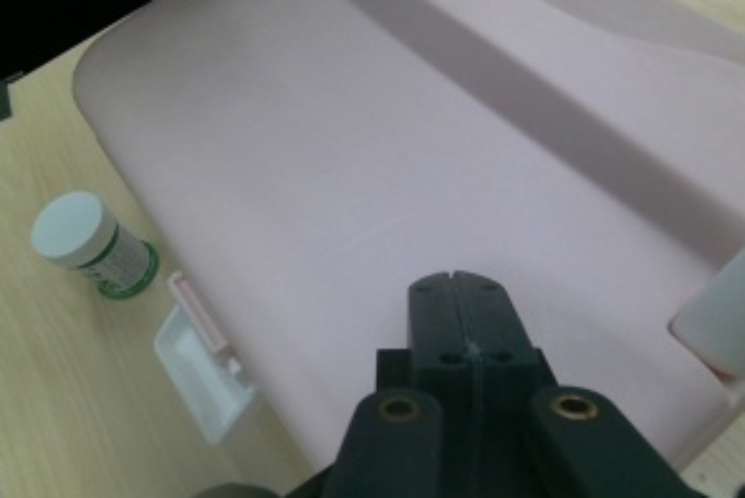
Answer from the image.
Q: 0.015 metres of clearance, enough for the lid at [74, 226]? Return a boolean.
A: False
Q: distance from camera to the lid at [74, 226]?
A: 11.1 inches.
